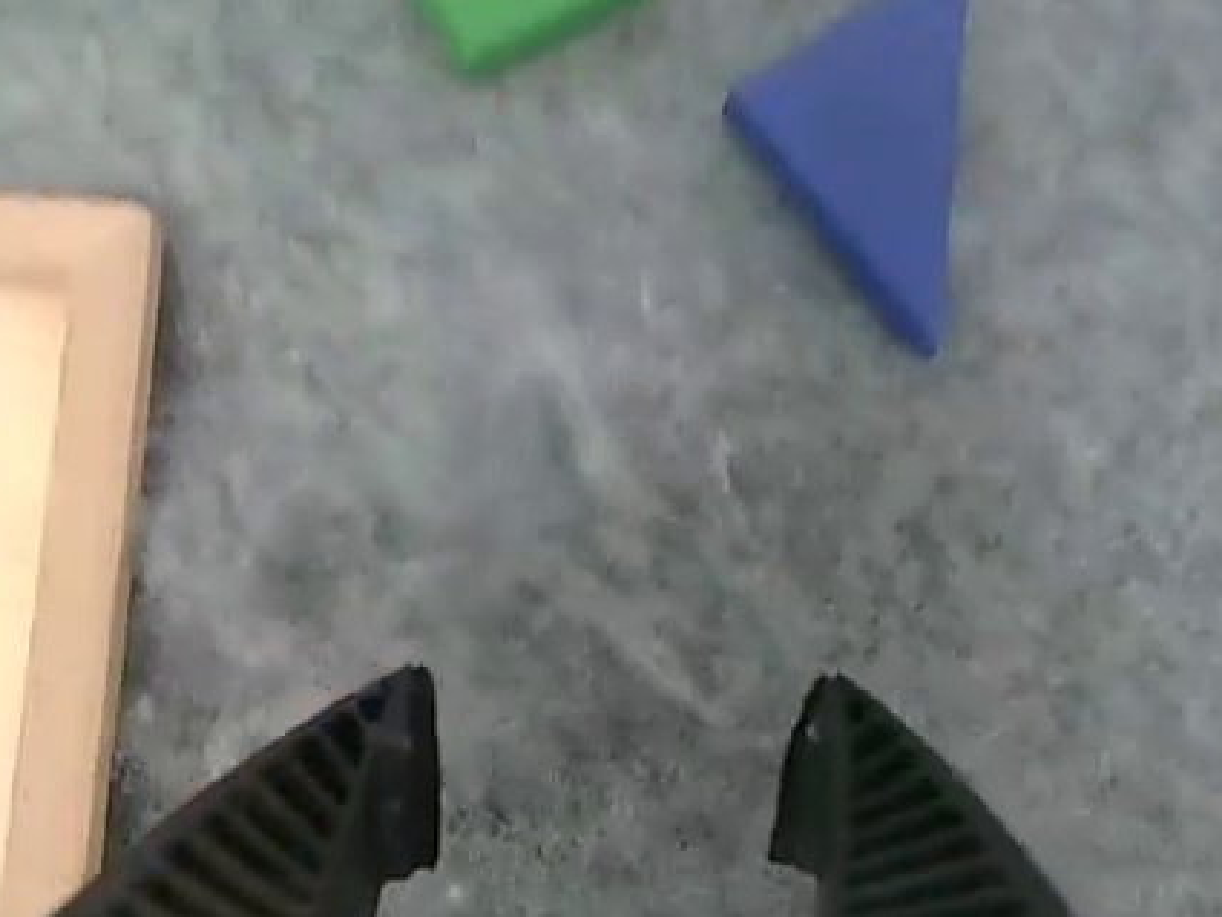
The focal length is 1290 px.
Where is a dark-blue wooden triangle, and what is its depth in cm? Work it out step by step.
Pixel: (875, 119)
Edge pixels: (743, 138), (959, 151)
Size in the image = √((959 - 743)² + (151 - 138)²) = 216 px
Actual size ≈ 3.2 cm
Depth = focal length · actual size / size in the image = 1290 · 3.2 / 216 = 19.1 cm
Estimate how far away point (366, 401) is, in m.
0.181
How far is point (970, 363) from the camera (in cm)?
19.4
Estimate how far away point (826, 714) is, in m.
0.121
